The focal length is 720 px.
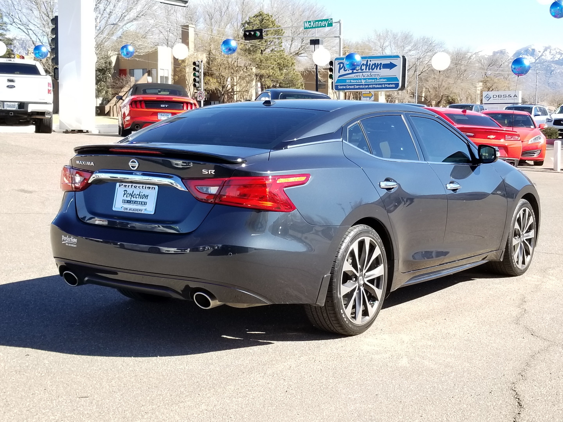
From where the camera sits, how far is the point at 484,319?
5.29 m

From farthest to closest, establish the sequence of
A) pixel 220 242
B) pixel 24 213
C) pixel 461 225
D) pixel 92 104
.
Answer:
pixel 92 104, pixel 24 213, pixel 461 225, pixel 220 242

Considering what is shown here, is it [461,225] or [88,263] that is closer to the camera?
[88,263]

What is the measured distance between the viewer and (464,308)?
221 inches

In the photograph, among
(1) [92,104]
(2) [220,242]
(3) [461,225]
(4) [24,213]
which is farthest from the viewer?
(1) [92,104]

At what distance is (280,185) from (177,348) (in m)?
1.24

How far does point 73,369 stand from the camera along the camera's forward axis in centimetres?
403

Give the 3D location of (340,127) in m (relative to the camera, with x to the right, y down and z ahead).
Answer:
(0.40, -0.57, 4.89)

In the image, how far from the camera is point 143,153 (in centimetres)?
433

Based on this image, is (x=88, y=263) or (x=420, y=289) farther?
(x=420, y=289)

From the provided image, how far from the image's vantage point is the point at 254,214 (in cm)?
407

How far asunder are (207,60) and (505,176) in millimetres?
60271

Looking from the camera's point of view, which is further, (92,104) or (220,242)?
(92,104)

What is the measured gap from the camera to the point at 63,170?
190 inches

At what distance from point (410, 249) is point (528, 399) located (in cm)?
166

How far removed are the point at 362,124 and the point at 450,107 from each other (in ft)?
111

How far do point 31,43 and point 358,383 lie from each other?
58957mm

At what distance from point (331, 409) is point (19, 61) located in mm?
18805

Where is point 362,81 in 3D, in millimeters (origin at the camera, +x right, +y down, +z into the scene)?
(4614, -7397, 40750)

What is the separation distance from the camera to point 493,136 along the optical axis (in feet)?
61.3

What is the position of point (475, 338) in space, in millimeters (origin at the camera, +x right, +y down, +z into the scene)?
(1293, 854, 4777)

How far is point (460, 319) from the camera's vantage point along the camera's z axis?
5277mm

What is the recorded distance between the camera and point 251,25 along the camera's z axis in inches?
2660
